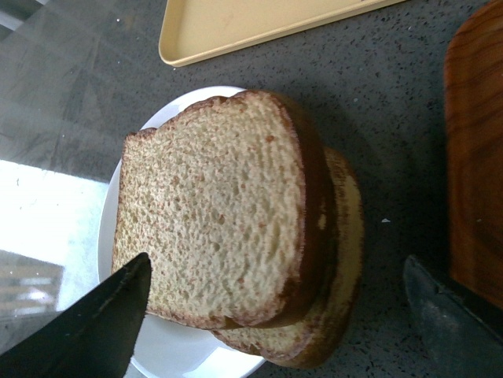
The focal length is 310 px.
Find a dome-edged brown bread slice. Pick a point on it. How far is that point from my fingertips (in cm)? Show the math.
Where the fingertips would meet: at (276, 263), depth ≈ 10.0 cm
Dome-edged brown bread slice: at (225, 192), depth ≈ 13.2 cm
Forward = object depth − fingertip depth = 13.2 − 10.0 = 3.2 cm
Right of the fingertips ≈ -1.9 cm
Down from the fingertips ≈ -2.3 cm
Distance = √(forward² + right² + down²) = √(3.2² + (-1.9)² + (-2.3)²) = 4.4 cm
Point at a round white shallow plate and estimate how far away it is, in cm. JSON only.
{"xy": [170, 350], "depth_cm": 19.6}
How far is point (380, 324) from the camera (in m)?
0.153
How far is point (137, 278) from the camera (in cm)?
8.8
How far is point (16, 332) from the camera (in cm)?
38.8
